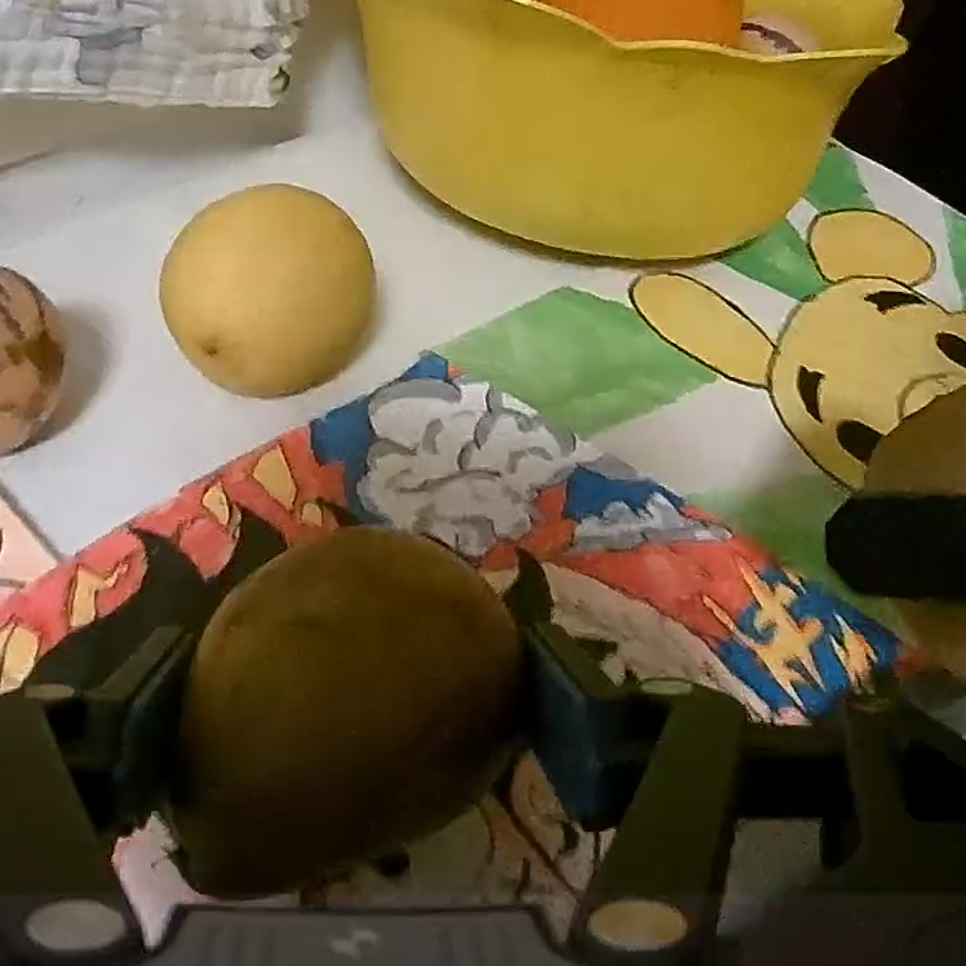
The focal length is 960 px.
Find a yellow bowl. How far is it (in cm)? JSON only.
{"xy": [620, 140], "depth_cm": 26.8}
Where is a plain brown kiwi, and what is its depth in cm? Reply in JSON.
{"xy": [348, 707], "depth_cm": 11.9}
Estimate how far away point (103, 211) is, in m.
0.338
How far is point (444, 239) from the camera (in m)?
0.336
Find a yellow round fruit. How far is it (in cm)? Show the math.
Location: (266, 287)
Edges: (168, 328), (372, 255)
Apparent size = sqrt((372 - 168)^2 + (328 - 255)^2) = 217 px
True size ≈ 5.8 cm
Depth = focal length * true size / apparent size = 960 * 5.8 / 217 = 25.7 cm
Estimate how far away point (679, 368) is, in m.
0.286
